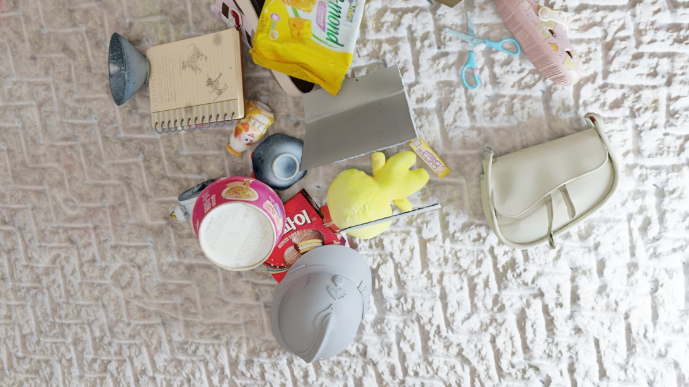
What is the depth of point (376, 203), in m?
1.004
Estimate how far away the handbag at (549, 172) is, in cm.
96.8
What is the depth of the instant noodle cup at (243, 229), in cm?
105.8
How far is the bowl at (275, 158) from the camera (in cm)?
106.8
